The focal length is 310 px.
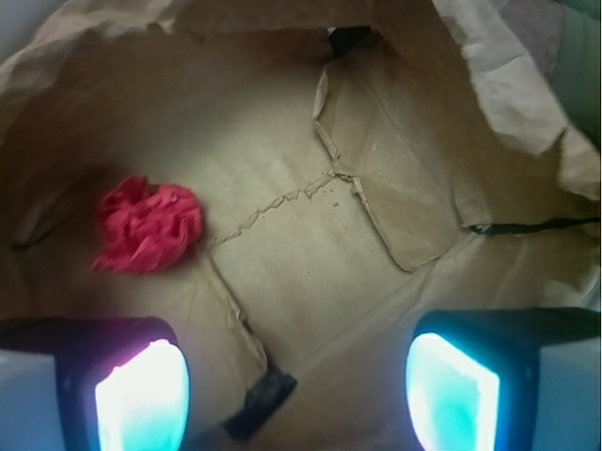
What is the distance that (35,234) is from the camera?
0.571ft

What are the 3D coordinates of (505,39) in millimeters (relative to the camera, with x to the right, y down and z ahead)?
(85, -73, 109)

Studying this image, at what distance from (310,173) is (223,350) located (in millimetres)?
124

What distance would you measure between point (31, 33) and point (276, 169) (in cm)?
20.0

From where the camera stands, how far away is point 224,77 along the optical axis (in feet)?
0.622

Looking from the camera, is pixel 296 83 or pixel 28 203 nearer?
pixel 28 203

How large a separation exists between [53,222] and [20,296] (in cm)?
5.1

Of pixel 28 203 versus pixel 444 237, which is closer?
pixel 28 203

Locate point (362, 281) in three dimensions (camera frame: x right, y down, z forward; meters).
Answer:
(0.050, 0.033, 0.201)

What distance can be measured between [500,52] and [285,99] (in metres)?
0.127

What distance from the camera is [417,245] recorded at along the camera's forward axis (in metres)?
0.198

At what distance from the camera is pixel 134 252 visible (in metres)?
0.146

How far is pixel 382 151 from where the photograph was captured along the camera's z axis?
20.8cm

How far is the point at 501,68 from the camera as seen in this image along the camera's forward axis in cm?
11.3

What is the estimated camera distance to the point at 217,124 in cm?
19.9

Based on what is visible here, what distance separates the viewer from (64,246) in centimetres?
18.5

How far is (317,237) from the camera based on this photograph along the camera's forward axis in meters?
0.201

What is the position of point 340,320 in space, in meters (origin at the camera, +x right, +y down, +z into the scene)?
(0.034, 0.058, 0.197)
